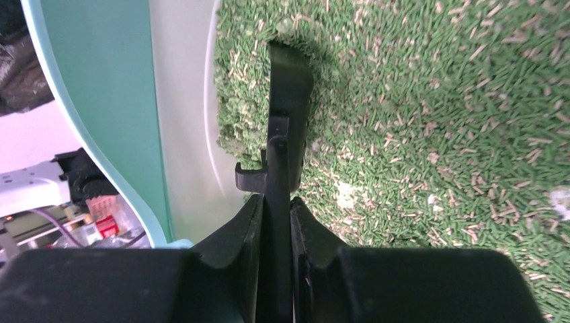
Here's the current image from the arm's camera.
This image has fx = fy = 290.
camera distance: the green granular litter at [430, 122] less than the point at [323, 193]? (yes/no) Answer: Yes
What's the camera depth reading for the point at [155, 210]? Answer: 0.264m
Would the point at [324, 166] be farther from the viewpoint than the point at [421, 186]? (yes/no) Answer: Yes
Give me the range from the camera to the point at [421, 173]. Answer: 0.183m
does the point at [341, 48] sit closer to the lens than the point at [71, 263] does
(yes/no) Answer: No
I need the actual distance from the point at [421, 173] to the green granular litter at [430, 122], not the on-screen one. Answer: 0.036m
